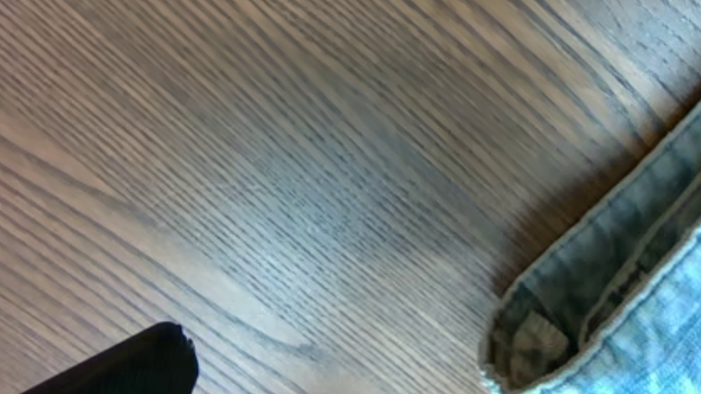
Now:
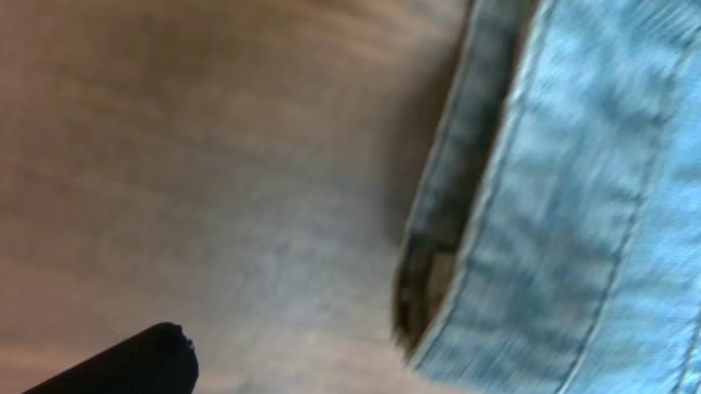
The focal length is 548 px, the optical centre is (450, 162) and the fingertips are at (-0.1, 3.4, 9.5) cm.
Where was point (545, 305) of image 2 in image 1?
out of view
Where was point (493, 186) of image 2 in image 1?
[650, 291]
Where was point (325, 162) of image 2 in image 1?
[479, 197]
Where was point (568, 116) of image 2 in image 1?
out of view
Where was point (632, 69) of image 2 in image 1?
out of view
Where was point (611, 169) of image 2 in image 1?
out of view
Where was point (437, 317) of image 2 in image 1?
[558, 374]
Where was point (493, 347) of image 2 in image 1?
out of view
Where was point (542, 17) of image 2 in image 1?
out of view
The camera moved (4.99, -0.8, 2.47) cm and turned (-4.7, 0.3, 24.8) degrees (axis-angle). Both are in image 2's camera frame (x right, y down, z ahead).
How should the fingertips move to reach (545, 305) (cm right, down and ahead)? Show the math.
Match in image 1: out of view, so can't triangulate
Depth by eye ≈ 12.8 cm
Right of the camera = (x − centre x) × depth ÷ focal length = (545 − 450) × 12.8 ÷ 548 = 2.2 cm
Down from the camera = (y − centre y) × depth ÷ focal length = (305 − 162) × 12.8 ÷ 548 = 3.3 cm
From the fingertips = (right, down, depth) − fingertips = (2.2, 3.3, 12.8) − (-0.1, 3.4, 9.5) = (2.3, -0.1, 3.3) cm
Would closing now pinch that exact spot? no
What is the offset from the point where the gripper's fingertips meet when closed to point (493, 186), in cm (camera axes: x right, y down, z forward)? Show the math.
Match in image 1: (650, 291)
Lens distortion: small
With the camera's turn undone = (650, 291) rotated by (4.7, -0.3, -24.8) degrees = (671, 152)
Shift in x = 671 − 493 = 178 px
Pixels from centre = 671 − 450 = 221 px
Depth = (focal length × move right − pixels from centre × move ahead) ÷ shift = (548 × 4.99 − 221 × 2.47) ÷ 178 = (2734.52 − 545.87) ÷ 178 = 2188.65 ÷ 178 = 12.3 cm
Right of the camera = (x − centre x) × depth ÷ focal length = (493 − 450) × 12.3 ÷ 548 = 1.0 cm
Down from the camera = (y − centre y) × depth ÷ focal length = (186 − 162) × 12.3 ÷ 548 = 0.5 cm
From the fingertips = (right, down, depth) − fingertips = (1.0, 0.5, 12.3) − (-0.1, 3.4, 9.5) = (1.1, -2.9, 2.8) cm
Would closing now pinch that exact spot? no
